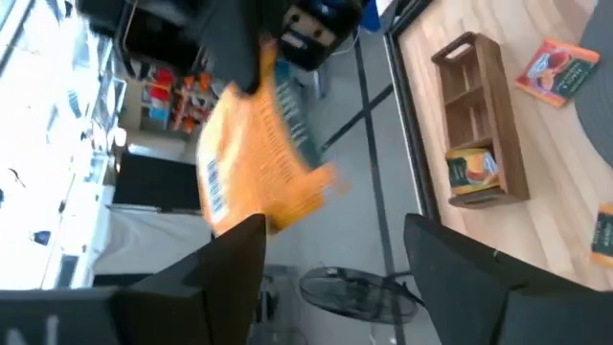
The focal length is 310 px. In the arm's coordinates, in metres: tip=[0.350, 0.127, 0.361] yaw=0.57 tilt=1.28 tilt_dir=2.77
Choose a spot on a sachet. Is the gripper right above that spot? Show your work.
Sachet: pixel (263, 157)
Spot straight below the gripper: (337, 229)
Error right in the picture ≈ 0.000 m
Error up in the picture ≈ 0.021 m
Picture right, in the arm's axes = (cos(yaw), sin(yaw)) = (cos(0.57), sin(0.57)) = (0.842, 0.540)
Picture up, in the arm's axes = (-sin(yaw), cos(yaw)) = (-0.540, 0.842)
Move = error right × picture right + error up × picture up = 0.000 × (0.842, 0.540) + 0.021 × (-0.540, 0.842) = (-0.011, 0.018) m
Goal = tip + move = (0.350, 0.127) + (-0.011, 0.018) = (0.339, 0.145) m
Length of the move = √((-0.011)² + 0.018²) = 0.021 m
Lined up (within 0.02 m)? 0.021 ≥ 0.02, so no
